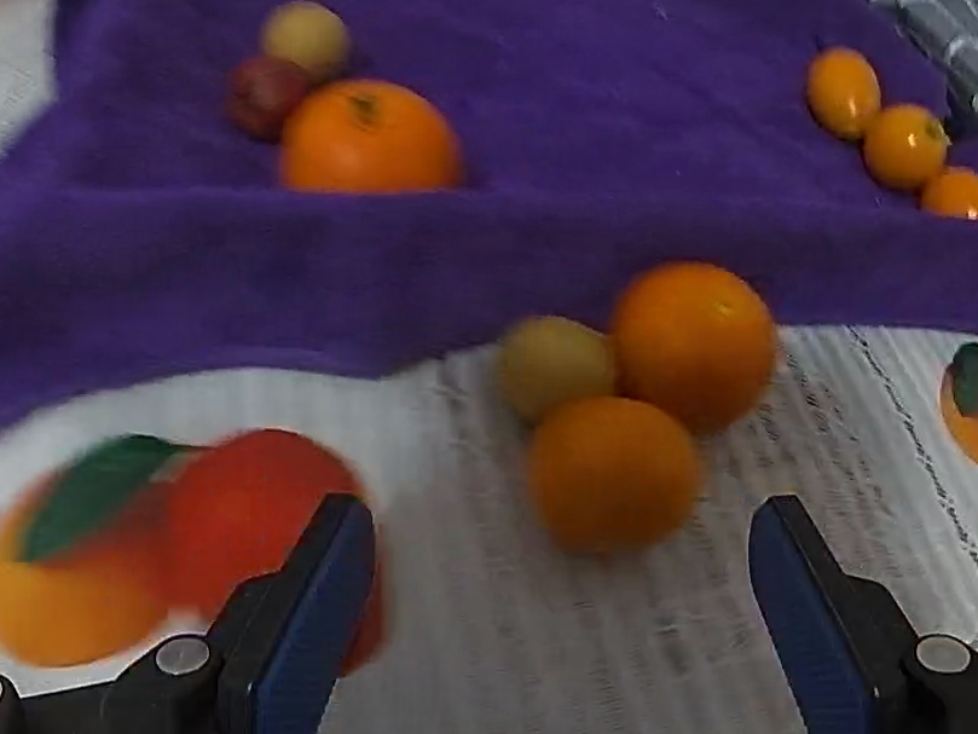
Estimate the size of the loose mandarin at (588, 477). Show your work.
Real span ≈ 3.4 cm
Edge pixels: (526, 477), (702, 477)
Span in pixels = 702 - 526 = 176 px
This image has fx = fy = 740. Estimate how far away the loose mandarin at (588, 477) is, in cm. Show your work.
Depth = focal length · real span / span in pixels = 740 · 3.4 / 176 = 14.3 cm
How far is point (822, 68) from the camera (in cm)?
28.0
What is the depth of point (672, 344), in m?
0.154
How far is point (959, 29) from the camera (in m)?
0.365
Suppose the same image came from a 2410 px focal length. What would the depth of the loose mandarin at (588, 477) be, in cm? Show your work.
Depth = focal length · real span / span in pixels = 2410 · 3.4 / 176 = 46.6 cm
